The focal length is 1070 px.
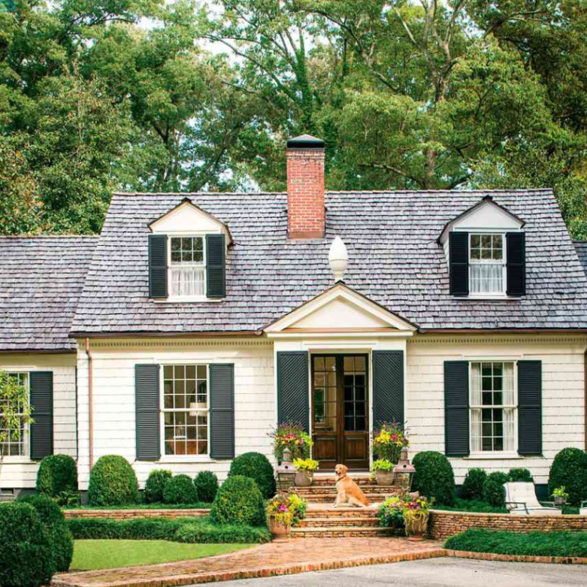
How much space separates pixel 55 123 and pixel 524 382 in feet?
69.0

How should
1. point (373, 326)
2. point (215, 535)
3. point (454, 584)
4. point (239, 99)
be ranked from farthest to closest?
point (239, 99) → point (373, 326) → point (215, 535) → point (454, 584)

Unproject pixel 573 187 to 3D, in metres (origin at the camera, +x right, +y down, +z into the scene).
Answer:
(9.16, -3.46, 35.03)

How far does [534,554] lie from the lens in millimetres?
16962

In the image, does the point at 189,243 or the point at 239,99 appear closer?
the point at 189,243

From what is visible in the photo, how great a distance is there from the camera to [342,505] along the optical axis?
66.1 feet

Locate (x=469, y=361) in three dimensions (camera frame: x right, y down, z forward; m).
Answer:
(3.82, 1.49, 23.23)

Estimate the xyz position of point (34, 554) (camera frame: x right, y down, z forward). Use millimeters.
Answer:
(-3258, 3286, 13393)

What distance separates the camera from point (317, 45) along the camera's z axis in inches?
1717

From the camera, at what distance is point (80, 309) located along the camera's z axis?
911 inches

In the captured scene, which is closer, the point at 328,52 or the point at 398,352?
the point at 398,352

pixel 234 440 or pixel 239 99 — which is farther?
pixel 239 99

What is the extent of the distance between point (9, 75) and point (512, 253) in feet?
75.5

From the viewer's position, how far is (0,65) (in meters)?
39.8

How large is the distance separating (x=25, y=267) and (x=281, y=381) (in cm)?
767

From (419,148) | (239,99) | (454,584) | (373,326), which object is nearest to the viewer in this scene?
(454,584)

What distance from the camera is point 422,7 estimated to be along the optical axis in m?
41.9

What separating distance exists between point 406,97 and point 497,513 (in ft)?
71.9

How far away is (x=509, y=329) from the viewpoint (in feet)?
75.1

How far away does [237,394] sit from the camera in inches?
906

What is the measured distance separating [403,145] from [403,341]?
681 inches

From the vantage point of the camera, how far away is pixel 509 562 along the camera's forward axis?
16801 millimetres

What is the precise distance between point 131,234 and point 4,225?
809cm
